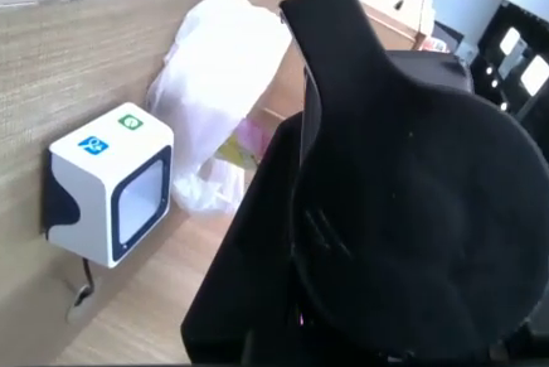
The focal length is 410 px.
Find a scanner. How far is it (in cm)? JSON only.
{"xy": [110, 187], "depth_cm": 32.4}
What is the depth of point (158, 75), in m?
0.418
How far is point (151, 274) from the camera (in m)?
0.684
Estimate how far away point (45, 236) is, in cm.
37.2
